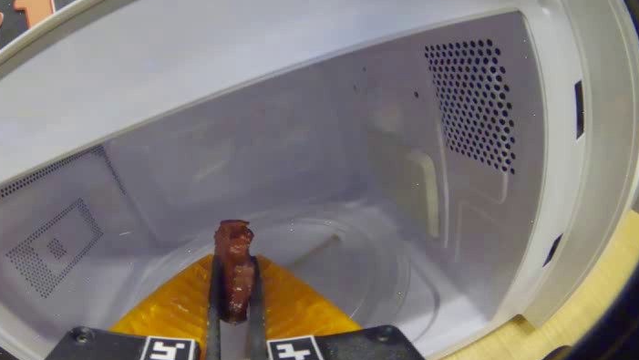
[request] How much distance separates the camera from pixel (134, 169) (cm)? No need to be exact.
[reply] 26 cm
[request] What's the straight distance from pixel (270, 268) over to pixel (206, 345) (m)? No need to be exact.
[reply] 0.06 m
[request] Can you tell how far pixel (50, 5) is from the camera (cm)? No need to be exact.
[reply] 26 cm
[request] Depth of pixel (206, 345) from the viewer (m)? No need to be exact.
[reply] 0.07 m
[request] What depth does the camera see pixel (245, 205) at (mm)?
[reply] 305 mm
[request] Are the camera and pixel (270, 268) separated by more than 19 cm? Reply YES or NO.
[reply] NO
